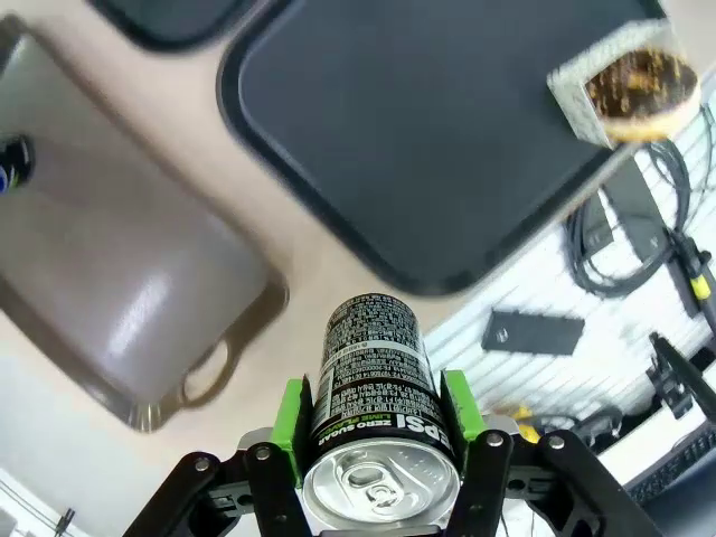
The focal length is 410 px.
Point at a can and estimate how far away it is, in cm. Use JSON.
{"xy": [384, 472], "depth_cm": 10.4}
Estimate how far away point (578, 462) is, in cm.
8.4
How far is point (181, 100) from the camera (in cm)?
27.3
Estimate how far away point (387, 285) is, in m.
0.34
